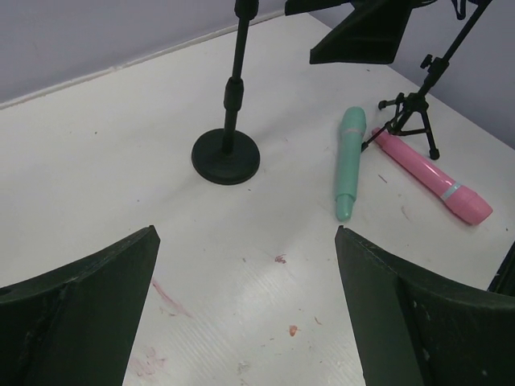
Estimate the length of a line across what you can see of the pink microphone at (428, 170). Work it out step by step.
Real span ≈ 21.7 cm
Endpoints: (384, 131), (483, 219)
Apparent span = √((483 - 384)² + (219 - 131)²) = 132 px
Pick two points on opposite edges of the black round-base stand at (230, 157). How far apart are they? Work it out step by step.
Real span ≈ 10.7 cm
Endpoints: (192, 151), (259, 162)
Apparent span = √((259 - 192)² + (162 - 151)²) = 68 px
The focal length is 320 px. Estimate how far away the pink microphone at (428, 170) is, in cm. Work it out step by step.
Depth = focal length × real span / apparent span = 320 × 21.7 / 132 = 52.6 cm
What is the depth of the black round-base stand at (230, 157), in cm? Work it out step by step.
Depth = focal length × real span / apparent span = 320 × 10.7 / 68 = 50.4 cm
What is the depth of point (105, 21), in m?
0.544
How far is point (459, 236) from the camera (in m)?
0.502
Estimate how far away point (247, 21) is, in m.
0.326
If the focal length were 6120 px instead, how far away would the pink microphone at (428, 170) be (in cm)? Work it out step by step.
Depth = focal length × real span / apparent span = 6120 × 21.7 / 132 = 1006.1 cm
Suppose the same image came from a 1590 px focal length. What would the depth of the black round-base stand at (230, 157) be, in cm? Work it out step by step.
Depth = focal length × real span / apparent span = 1590 × 10.7 / 68 = 250.2 cm
